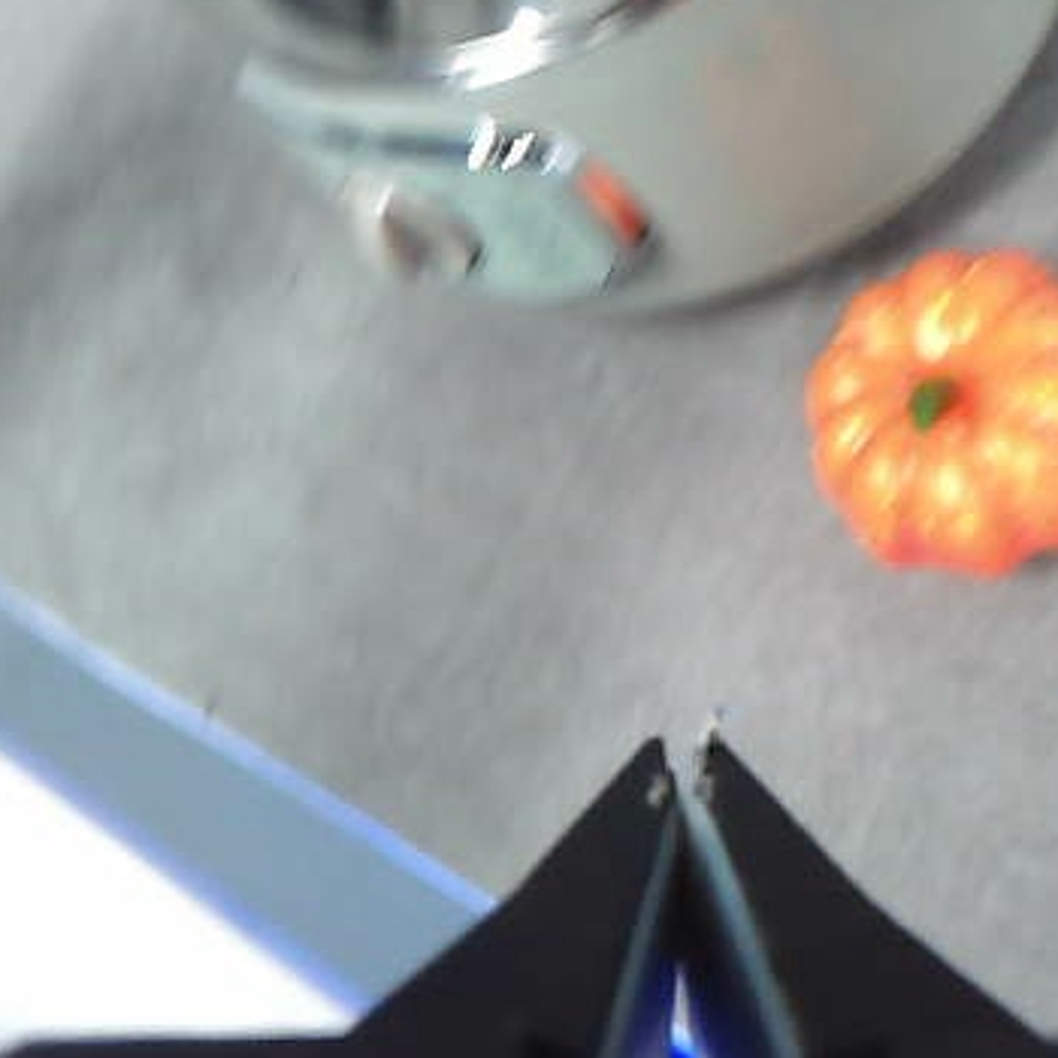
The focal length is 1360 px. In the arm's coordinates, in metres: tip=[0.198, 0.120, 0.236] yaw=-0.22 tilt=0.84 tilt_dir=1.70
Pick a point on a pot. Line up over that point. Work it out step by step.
Pot: at (621, 46)
Going straight down, the gripper lands at: (1005, 975)
Gap right in the picture ≈ -0.050 m
Gap up in the picture ≈ 0.183 m
Picture right, in the arm's axes = (cos(yaw), sin(yaw)) = (cos(-0.22), sin(-0.22)) = (0.976, -0.218)
Picture up, in the arm's axes = (-sin(yaw), cos(yaw)) = (0.218, 0.976)
Move = gap right × picture right + gap up × picture up = -0.050 × (0.976, -0.218) + 0.183 × (0.218, 0.976) = (-0.009, 0.190) m
Target = tip + move = (0.198, 0.120) + (-0.009, 0.190) = (0.189, 0.310) m
Length of the move = √((-0.009)² + 0.190²) = 0.190 m
Already lined up (within 0.02 m)? 0.190 ≥ 0.02, so no
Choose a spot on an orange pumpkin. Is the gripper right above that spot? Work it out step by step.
Orange pumpkin: at (977, 421)
Going straight down, the gripper lands at: (1005, 975)
Gap right in the picture ≈ 0.011 m (as if seen from straight overhead; perspective puts the point's pixel left of the landing spot)
Gap up in the picture ≈ 0.120 m
Picture right, in the arm's axes = (cos(yaw), sin(yaw)) = (cos(-0.22), sin(-0.22)) = (0.976, -0.218)
Picture up, in the arm's axes = (-sin(yaw), cos(yaw)) = (0.218, 0.976)
Move = gap right × picture right + gap up × picture up = 0.011 × (0.976, -0.218) + 0.120 × (0.218, 0.976) = (0.037, 0.115) m
Target = tip + move = (0.198, 0.120) + (0.037, 0.115) = (0.235, 0.235) m
Length of the move = √(0.037² + 0.115²) = 0.121 m
Lined up (within 0.02 m)? 0.121 ≥ 0.02, so no
